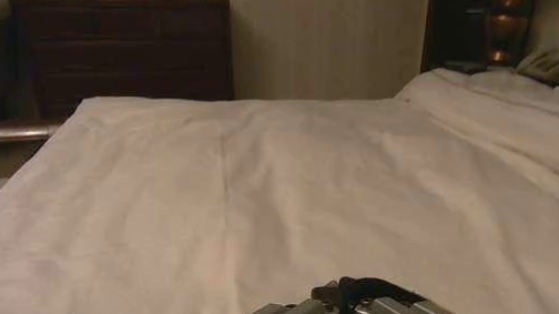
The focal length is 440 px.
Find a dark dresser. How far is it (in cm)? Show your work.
Location: (156, 48)
Edge pixels: (21, 58), (230, 47)
Span in the image = sqrt((230 - 21)^2 + (58 - 47)^2) = 209 px
True span ≈ 114.1 cm
Depth = focal length * true span / span in the image = 440 * 114.1 / 209 = 240.2 cm
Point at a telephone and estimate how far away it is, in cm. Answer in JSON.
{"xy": [547, 66], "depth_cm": 193.5}
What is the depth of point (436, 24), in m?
3.18
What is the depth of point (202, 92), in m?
2.68
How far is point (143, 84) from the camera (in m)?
2.57
